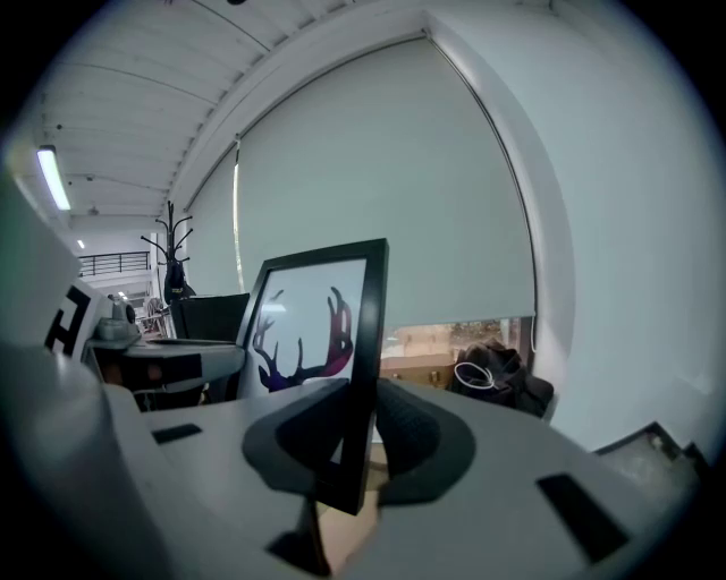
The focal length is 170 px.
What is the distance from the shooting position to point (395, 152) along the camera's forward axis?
2.071 ft

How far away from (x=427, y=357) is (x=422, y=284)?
0.30 meters

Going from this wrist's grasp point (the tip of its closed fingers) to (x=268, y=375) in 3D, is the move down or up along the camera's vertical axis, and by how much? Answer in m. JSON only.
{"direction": "down", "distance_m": 0.022}

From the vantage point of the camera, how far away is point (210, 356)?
4.09 inches

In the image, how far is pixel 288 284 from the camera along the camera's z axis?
155mm

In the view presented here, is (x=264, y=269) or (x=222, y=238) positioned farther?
(x=222, y=238)

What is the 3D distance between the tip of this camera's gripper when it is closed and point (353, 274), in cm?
7.3

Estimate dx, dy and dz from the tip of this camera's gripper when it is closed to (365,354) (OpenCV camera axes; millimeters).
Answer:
(8, -9, 8)

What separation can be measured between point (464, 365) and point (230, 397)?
0.61m

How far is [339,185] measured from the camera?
2.454 ft

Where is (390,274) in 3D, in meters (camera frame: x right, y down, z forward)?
(0.112, -0.065, 0.705)

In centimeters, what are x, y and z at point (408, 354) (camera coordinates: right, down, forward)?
(28.0, 39.6, 100.9)

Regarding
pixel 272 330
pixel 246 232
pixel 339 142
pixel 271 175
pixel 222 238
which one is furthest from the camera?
pixel 222 238

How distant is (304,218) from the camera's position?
2.774 feet

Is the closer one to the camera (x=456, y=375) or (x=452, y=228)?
(x=456, y=375)

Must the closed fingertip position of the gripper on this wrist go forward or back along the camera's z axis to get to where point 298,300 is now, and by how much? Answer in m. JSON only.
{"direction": "forward", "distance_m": 0.039}

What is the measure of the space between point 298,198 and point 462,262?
87.1 centimetres

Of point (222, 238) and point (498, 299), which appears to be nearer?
point (498, 299)

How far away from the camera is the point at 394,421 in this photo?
7.7cm

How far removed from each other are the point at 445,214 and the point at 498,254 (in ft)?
0.83

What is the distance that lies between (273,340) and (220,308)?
29.93 inches

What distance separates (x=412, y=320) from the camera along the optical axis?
2.257 ft

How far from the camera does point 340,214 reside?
2.505ft

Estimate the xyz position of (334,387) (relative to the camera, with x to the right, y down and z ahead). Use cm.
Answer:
(-1.7, 5.7, 9.1)

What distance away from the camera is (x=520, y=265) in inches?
20.06

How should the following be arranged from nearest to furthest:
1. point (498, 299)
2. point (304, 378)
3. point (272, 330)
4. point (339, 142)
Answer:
point (304, 378) < point (272, 330) < point (498, 299) < point (339, 142)

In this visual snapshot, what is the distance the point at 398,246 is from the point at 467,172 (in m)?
0.42
